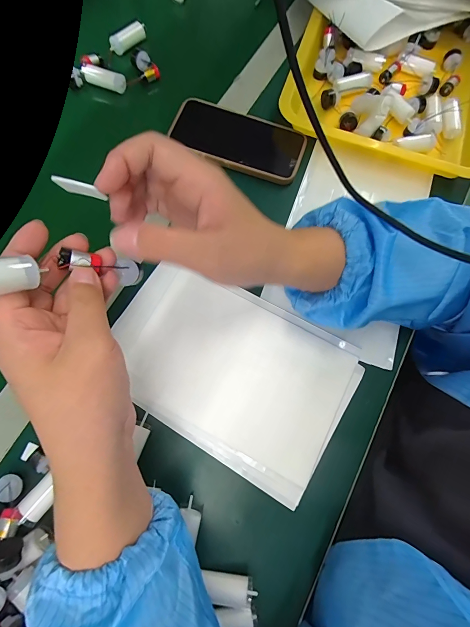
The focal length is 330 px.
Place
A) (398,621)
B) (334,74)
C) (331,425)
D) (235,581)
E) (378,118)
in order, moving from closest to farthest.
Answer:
(398,621), (235,581), (331,425), (378,118), (334,74)

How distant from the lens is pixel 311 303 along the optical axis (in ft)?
0.955

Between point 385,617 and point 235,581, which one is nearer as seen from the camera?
point 385,617

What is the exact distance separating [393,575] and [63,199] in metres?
0.553

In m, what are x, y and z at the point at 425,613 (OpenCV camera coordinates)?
(0.102, 0.160, 0.175)

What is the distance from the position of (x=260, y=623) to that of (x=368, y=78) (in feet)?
1.951

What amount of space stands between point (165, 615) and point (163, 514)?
5.2 centimetres

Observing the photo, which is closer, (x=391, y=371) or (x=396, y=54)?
(x=391, y=371)

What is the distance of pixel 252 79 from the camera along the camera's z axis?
0.439 m

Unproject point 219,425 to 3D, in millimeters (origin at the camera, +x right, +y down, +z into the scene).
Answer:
(-15, 107, 314)

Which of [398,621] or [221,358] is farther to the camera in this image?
[221,358]

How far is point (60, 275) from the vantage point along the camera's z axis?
0.774ft

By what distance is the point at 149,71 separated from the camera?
440mm

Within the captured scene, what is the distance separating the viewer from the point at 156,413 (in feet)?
1.025

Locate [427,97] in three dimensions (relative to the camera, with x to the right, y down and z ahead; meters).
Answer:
(0.251, -0.281, 0.427)

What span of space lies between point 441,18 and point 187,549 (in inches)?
25.94

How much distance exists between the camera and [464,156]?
0.466 metres

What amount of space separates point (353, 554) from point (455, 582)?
9.7 cm

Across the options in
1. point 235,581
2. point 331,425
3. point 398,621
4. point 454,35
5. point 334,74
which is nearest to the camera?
point 398,621

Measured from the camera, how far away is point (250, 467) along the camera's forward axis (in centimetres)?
30.1

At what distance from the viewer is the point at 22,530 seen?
0.827 feet

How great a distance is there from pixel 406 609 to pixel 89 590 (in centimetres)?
17.3

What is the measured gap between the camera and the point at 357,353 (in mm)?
337
